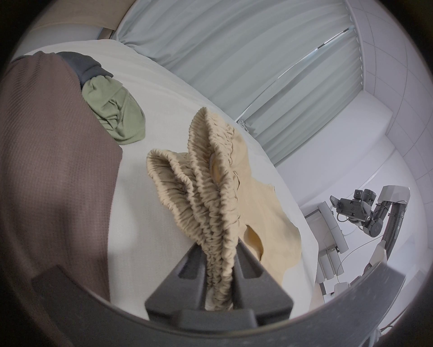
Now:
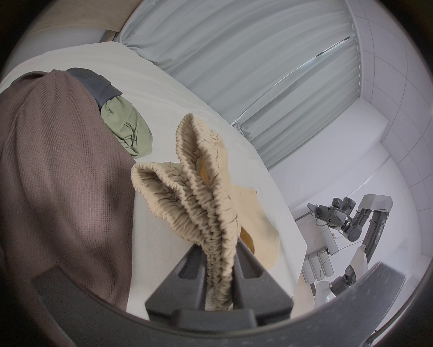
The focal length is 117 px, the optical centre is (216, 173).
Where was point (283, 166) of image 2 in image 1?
[289, 163]
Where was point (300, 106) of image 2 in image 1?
[304, 99]
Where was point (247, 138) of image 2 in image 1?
[251, 134]
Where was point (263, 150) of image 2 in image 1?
[269, 147]
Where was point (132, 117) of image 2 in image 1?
[120, 94]
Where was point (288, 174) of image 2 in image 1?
[295, 171]
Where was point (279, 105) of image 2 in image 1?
[283, 98]
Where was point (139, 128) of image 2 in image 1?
[126, 107]
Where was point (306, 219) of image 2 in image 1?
[314, 216]
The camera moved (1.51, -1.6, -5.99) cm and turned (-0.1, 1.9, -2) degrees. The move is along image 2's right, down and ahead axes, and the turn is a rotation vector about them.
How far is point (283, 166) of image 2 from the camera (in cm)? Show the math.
Same point in image 1: (289, 163)
Lens distortion: too large to triangulate
Depth: about 206.3 cm
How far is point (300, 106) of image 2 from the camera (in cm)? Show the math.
Same point in image 1: (304, 99)
Lens distortion: too large to triangulate
Depth: about 123.9 cm
